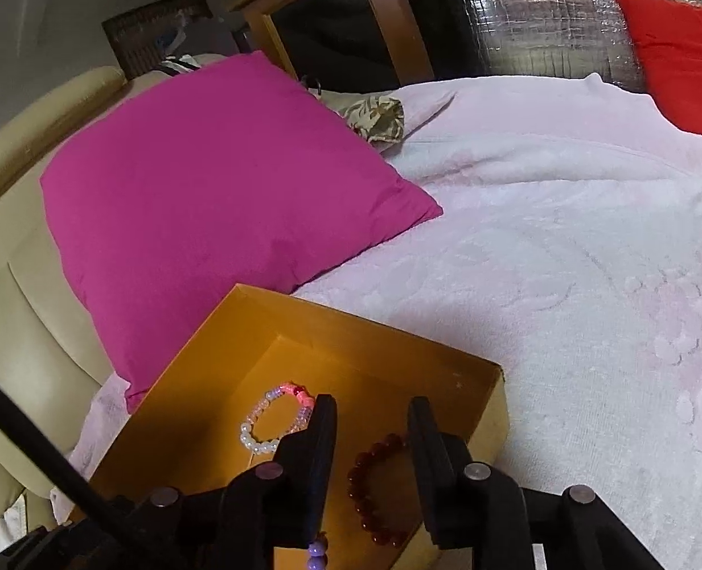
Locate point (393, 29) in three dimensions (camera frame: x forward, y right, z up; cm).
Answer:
(59.7, 8.1, 55.0)

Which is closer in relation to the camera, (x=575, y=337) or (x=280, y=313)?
(x=575, y=337)

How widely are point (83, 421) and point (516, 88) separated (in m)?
0.724

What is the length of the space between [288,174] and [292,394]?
0.207 m

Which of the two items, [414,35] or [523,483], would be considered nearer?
[523,483]

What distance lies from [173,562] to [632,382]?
21.8 centimetres

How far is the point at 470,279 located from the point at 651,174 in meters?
0.275

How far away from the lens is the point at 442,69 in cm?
68.2

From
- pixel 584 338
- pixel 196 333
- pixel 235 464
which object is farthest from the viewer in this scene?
pixel 196 333

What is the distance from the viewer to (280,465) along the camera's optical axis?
0.254 ft

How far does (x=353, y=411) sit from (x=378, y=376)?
0.027m

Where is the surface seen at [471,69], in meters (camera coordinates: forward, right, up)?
(0.755, 0.304, 0.574)

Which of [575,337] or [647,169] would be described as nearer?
[575,337]

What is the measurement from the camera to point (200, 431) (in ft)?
0.783

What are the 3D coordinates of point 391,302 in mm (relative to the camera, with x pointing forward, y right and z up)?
(274, 32, -14)

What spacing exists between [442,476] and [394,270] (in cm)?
24.1

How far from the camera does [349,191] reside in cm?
33.6

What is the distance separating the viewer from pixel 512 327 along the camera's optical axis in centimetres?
21.0

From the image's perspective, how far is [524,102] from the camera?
38.1 centimetres

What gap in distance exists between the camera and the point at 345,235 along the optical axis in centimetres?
33.3

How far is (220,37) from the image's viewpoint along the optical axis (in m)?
3.200

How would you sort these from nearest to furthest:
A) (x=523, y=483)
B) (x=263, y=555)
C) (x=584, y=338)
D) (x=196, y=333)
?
(x=263, y=555)
(x=523, y=483)
(x=584, y=338)
(x=196, y=333)

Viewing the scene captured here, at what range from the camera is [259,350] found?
0.897 ft
